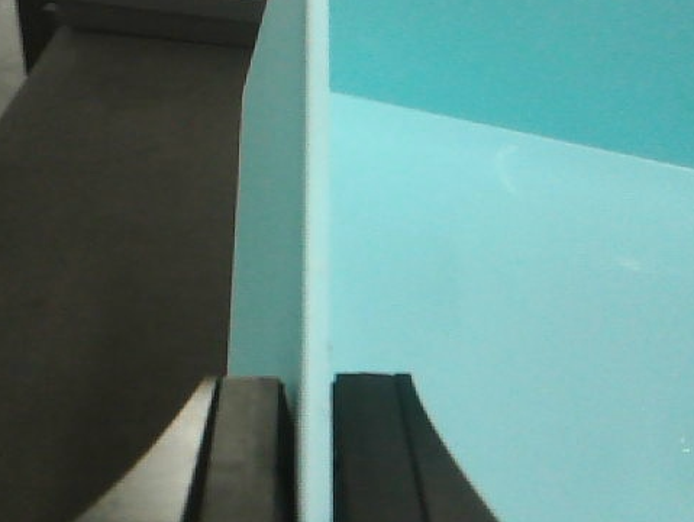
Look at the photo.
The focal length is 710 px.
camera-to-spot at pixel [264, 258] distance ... 14.5 cm
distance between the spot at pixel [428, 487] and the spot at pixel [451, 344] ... 13.8 cm
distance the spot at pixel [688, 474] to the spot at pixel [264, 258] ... 16.8 cm
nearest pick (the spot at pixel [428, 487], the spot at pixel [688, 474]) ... the spot at pixel [428, 487]
